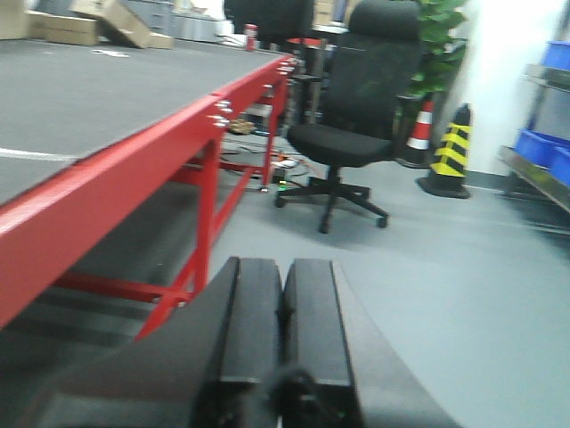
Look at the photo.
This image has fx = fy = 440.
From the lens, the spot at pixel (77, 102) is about 2.8 ft away.
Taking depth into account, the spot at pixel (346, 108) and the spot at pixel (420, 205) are 2.6 ft apart.
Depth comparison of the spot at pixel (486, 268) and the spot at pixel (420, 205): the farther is the spot at pixel (420, 205).
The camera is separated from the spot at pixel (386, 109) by 7.9 ft.
